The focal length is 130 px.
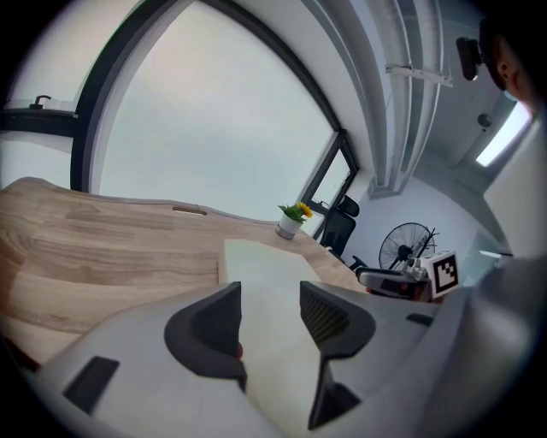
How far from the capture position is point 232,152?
0.737 metres

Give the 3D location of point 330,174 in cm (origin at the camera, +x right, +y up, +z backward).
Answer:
(71.7, 56.1, -149.5)

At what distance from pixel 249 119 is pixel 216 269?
2.750ft

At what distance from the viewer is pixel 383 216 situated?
7.422 ft

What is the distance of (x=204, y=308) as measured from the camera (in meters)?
0.054

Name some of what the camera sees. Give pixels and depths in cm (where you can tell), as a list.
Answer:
- board [260, 264]: 25.1 cm
- fan [411, 249]

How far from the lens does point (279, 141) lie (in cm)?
89.6

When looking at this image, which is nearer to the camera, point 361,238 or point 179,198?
point 179,198

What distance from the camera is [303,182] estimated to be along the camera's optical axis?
1.331 metres

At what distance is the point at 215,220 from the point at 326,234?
1.183 metres

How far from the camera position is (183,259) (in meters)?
0.234

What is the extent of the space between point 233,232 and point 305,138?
1051mm

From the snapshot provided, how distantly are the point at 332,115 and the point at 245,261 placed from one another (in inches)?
55.86

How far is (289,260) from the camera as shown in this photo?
32.4 cm

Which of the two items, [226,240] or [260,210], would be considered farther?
[260,210]

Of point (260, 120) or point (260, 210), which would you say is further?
point (260, 210)

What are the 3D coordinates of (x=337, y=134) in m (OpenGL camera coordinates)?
(0.687, 0.902, -1.160)

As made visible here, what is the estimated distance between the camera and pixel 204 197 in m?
0.782
